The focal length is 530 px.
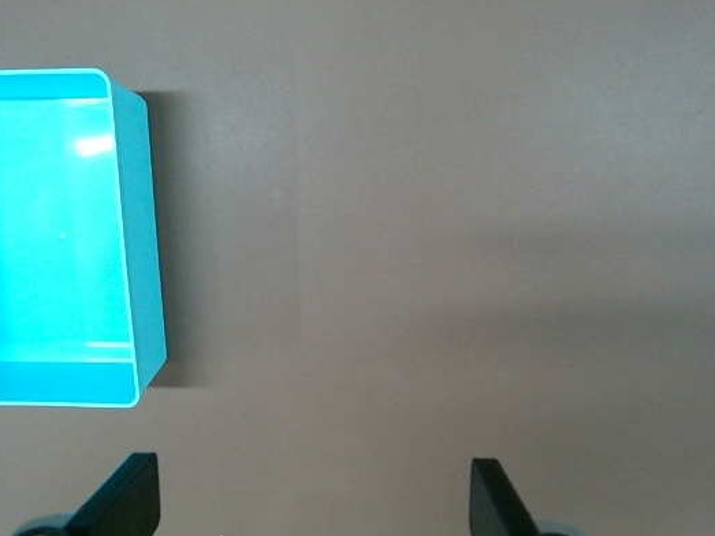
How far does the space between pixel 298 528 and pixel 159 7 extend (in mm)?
620

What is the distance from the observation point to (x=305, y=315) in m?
0.604

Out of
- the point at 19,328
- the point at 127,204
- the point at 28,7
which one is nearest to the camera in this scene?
the point at 127,204

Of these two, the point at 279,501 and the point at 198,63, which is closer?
the point at 198,63

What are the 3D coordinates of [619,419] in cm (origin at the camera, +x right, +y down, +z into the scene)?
(30.8, 17.7, 61.7)

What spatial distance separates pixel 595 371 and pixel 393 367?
0.763 feet

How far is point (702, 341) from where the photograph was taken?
0.598 metres

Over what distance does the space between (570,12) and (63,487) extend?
801 mm

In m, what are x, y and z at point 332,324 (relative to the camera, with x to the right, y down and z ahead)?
(-0.028, 0.065, 0.605)

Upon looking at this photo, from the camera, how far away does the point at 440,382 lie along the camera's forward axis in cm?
61.4

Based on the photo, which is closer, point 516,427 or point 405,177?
point 405,177

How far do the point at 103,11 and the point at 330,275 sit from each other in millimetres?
363

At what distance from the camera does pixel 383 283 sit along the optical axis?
59.5cm

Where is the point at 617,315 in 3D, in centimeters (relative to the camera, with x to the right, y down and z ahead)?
(29.2, 5.3, 59.5)

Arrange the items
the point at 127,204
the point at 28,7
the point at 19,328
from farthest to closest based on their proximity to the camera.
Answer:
the point at 19,328, the point at 28,7, the point at 127,204

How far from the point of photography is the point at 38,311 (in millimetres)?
612

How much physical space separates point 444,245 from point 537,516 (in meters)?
0.358

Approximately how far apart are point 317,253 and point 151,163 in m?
0.207

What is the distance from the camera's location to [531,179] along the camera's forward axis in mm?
572

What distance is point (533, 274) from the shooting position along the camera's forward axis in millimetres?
589

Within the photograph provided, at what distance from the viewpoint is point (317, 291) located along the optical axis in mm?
599

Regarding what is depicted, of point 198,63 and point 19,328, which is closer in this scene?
point 198,63

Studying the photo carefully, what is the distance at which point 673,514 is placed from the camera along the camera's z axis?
637 millimetres
